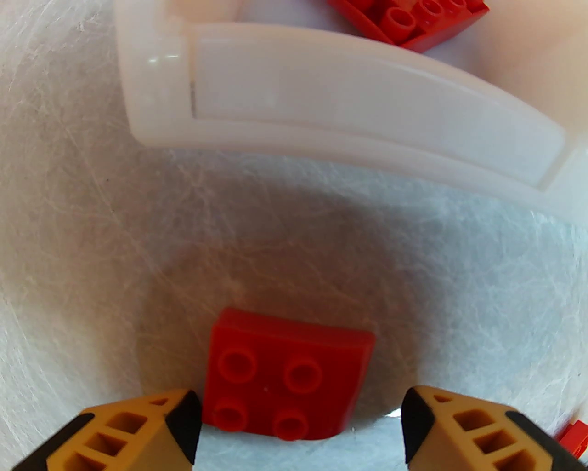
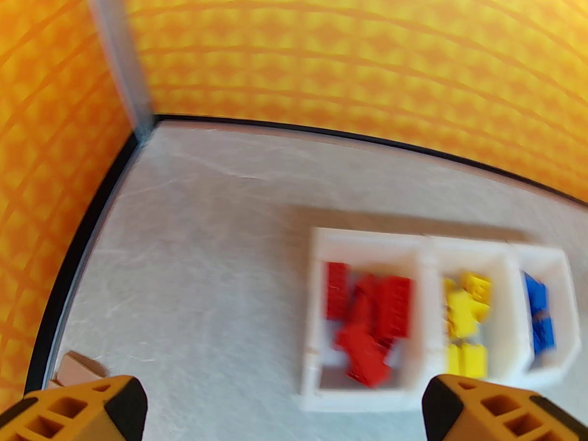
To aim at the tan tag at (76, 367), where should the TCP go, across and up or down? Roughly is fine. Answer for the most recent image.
23 centimetres left, 20 centimetres down
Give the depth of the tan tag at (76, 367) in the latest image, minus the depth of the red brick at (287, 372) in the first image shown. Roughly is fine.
24 centimetres
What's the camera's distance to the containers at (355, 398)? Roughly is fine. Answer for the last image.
Approx. 27 centimetres
